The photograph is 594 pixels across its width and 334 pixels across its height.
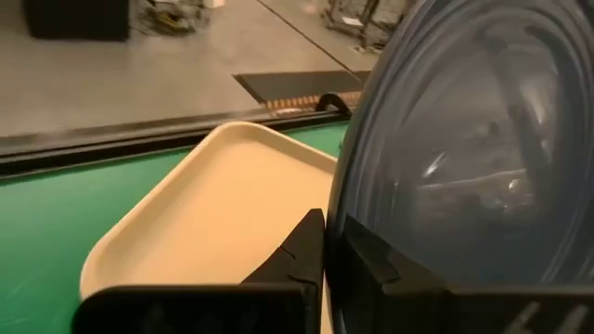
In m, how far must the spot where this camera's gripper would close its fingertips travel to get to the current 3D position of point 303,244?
0.035

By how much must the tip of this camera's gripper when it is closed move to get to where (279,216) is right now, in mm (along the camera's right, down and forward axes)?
(-38, 45, 305)

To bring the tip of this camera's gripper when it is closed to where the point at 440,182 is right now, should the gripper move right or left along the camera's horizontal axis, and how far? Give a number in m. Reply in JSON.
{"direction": "right", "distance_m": 0.051}

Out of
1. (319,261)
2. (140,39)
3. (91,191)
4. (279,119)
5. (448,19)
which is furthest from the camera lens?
(140,39)

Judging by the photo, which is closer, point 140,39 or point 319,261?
point 319,261

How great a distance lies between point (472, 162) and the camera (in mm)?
135

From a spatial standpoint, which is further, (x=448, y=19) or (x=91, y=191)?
(x=91, y=191)

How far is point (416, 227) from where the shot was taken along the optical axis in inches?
5.06

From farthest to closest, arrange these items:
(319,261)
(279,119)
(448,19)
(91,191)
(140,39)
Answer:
1. (140,39)
2. (279,119)
3. (91,191)
4. (448,19)
5. (319,261)

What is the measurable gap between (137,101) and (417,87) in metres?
1.968

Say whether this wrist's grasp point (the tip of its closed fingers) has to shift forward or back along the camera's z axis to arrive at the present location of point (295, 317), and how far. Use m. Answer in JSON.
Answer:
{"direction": "back", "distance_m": 0.074}

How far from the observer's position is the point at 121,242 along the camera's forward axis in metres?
0.301

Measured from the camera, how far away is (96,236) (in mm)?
331

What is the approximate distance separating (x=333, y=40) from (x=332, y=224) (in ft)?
13.718

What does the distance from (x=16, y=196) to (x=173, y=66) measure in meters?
2.102

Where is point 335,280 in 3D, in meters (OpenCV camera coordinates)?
(0.011, 0.033, 0.090)

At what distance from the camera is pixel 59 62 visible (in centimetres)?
178.6

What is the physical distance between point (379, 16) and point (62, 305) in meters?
4.902

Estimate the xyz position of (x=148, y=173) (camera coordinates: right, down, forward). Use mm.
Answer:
(-214, 4, 422)

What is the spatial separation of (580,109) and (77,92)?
6.838 ft

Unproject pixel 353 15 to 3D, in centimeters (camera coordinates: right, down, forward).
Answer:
(78.9, -229.1, 443.0)

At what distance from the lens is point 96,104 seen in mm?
1642

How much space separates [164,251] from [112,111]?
1.635 metres

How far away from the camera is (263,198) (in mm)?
430

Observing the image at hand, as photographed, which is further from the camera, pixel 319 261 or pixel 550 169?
pixel 550 169

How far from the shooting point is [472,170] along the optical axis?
0.442 feet

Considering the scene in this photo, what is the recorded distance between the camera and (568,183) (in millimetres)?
150
